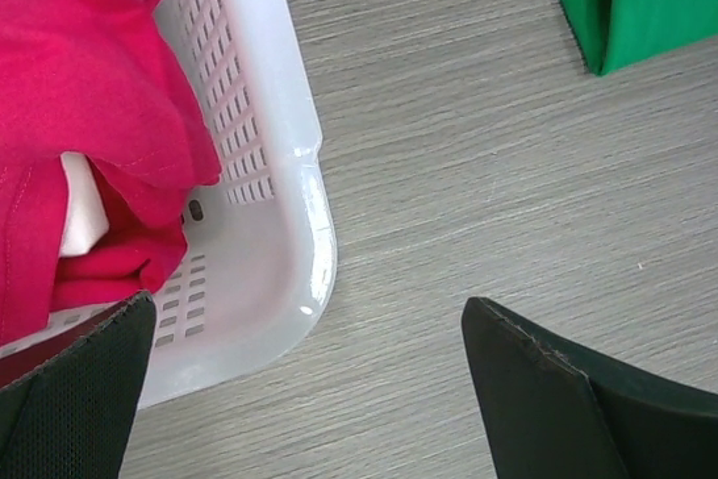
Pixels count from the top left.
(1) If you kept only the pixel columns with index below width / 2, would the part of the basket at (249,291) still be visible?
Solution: yes
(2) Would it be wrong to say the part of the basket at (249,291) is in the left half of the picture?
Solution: no
